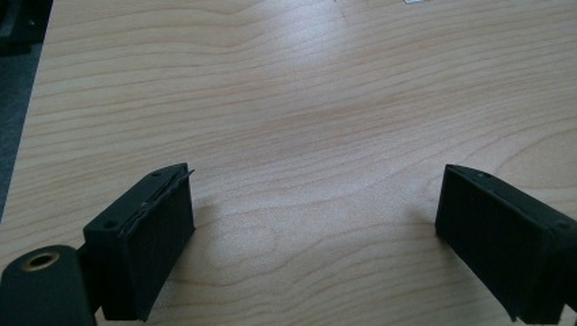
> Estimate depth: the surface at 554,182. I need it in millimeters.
109
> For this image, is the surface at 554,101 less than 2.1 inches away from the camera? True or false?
False
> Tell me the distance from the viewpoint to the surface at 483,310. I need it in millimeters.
90
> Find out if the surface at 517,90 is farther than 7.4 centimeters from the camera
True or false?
True
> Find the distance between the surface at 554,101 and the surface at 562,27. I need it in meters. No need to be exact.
0.05
